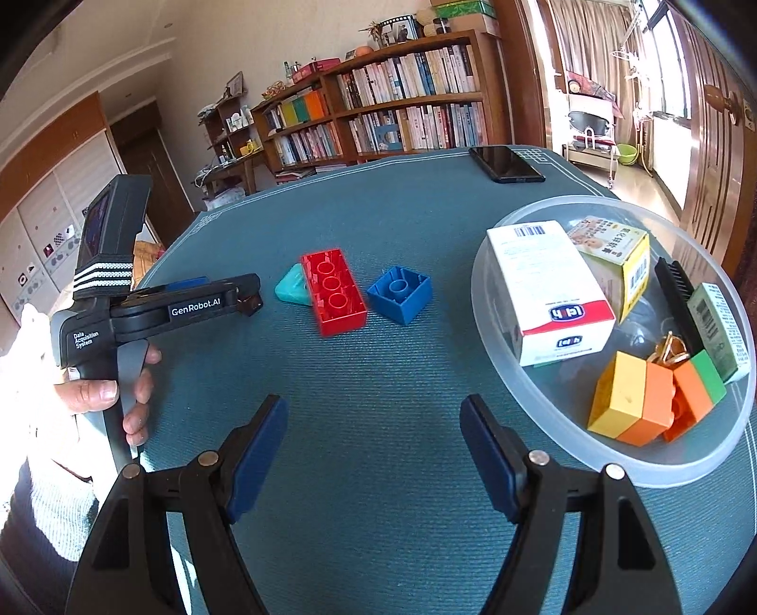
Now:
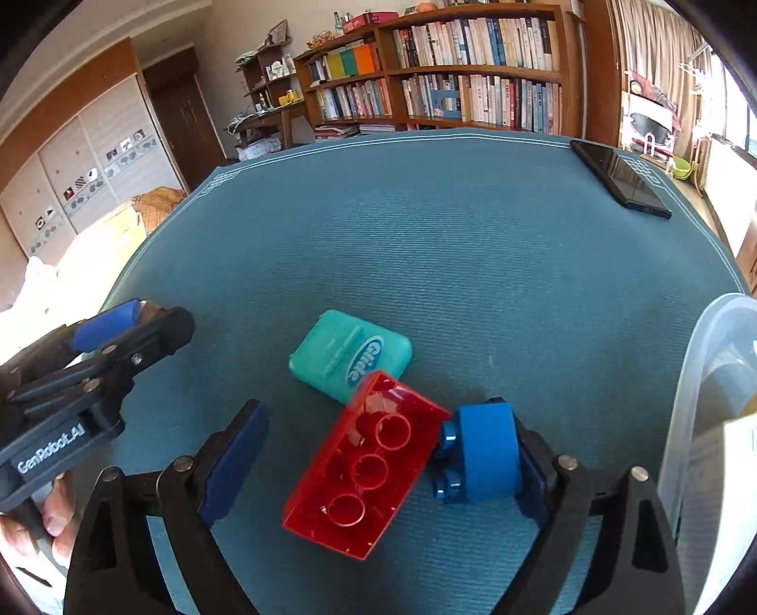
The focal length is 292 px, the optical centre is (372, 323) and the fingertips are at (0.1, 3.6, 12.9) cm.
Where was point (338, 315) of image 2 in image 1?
[300, 264]
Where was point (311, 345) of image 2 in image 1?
[287, 279]
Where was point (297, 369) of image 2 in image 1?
[280, 292]
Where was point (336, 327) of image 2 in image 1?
[300, 269]
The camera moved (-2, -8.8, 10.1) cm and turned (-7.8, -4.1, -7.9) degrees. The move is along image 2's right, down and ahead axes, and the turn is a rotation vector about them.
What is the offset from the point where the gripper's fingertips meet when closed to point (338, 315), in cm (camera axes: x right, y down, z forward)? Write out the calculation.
In image 1: (300, 264)
Lens distortion: small
Without the rotation = (300, 264) rotated by (7.8, 4.1, 7.9) degrees = (331, 214)
Parallax in y = 214 - 315 = -101 px
Pixels from centre = 214 - 323 = -109 px
Depth = (focal length · move down - pixels from centre · move ahead) / parallax = (292 · (-8.8) - (-109) · 10.1) / (-101) = (-2569.6 - (-1100.9)) / (-101) = -1468.7 / (-101) = 14.5 cm
Right of the camera = (x - centre x) · depth / focal length = (338 - 372) · 14.5 / 292 = -1.7 cm
Down from the camera = (y - centre y) · depth / focal length = (315 - 323) · 14.5 / 292 = -0.4 cm
From the fingertips = (right, down, depth) - fingertips = (-1.7, -0.4, 14.5) - (0.1, 3.6, 12.9) = (-1.8, -4.0, 1.6) cm
Would the fingertips close on that exact spot? no
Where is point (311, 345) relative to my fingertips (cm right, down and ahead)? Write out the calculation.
In image 1: (287, 279)
Lens distortion: small
Without the rotation = (287, 279) rotated by (7.8, 4.1, 7.9) degrees = (316, 228)
Parallax in y = 228 - 345 = -117 px
Pixels from centre = 228 - 323 = -95 px
Depth = (focal length · move down - pixels from centre · move ahead) / parallax = (292 · (-8.8) - (-95) · 10.1) / (-117) = (-2569.6 - (-959.5)) / (-117) = -1610.1 / (-117) = 13.8 cm
Right of the camera = (x - centre x) · depth / focal length = (311 - 372) · 13.8 / 292 = -2.9 cm
Down from the camera = (y - centre y) · depth / focal length = (345 - 323) · 13.8 / 292 = 1.0 cm
From the fingertips = (right, down, depth) - fingertips = (-2.9, 1.0, 13.8) - (0.1, 3.6, 12.9) = (-3.0, -2.6, 0.9) cm
Would the fingertips close on that exact spot? no
